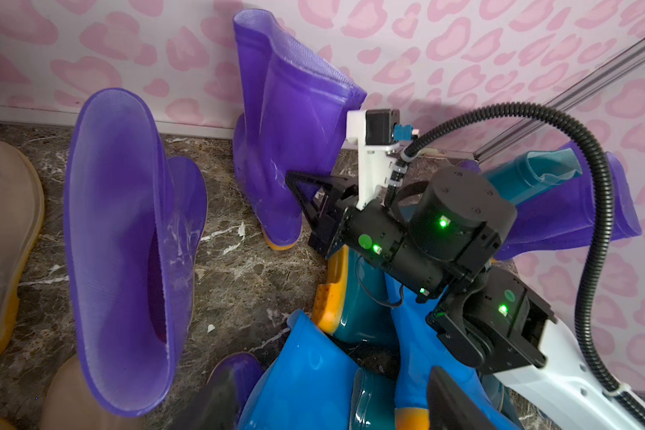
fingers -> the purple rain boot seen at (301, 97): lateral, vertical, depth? In the tool frame, the purple rain boot seen at (301, 97) is offset from the fingertips by 28 millimetres to the left, 63 millimetres up and 239 millimetres forward.
